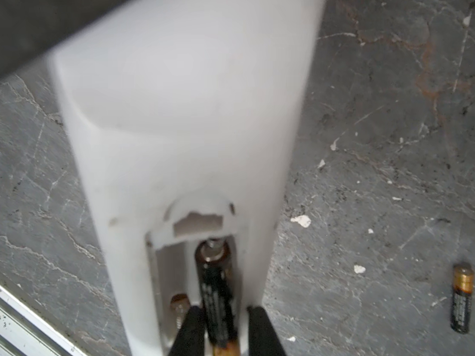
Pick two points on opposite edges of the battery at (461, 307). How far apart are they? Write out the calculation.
Real span ≈ 4.5 cm
Endpoints: (460, 332), (464, 264)
Apparent span = √((464 - 460)² + (332 - 264)²) = 68 px
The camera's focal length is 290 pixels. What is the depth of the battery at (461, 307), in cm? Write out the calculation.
Distance = focal length · real span / apparent span = 290 · 4.5 / 68 = 19.2 cm
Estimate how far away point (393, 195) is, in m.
0.185
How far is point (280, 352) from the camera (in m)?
0.069
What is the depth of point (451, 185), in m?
0.181
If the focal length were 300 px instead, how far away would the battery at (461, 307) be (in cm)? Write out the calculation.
Distance = focal length · real span / apparent span = 300 · 4.5 / 68 = 19.9 cm
